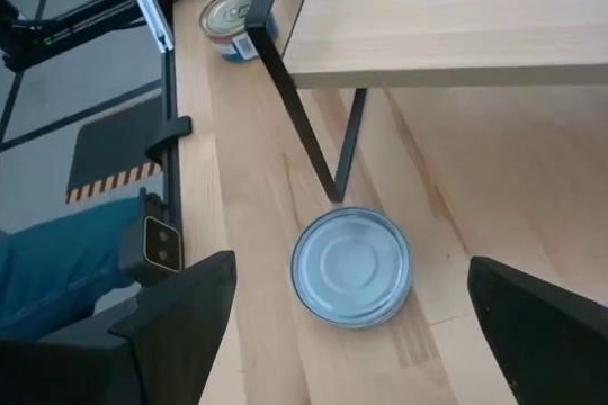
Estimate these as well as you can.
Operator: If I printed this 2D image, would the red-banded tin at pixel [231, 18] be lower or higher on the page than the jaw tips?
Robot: Higher
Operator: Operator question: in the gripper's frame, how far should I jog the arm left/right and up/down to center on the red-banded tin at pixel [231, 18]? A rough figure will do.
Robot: Left by 0.11 metres / up by 0.11 metres
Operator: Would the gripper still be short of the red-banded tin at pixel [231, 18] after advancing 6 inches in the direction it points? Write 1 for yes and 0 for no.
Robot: 1
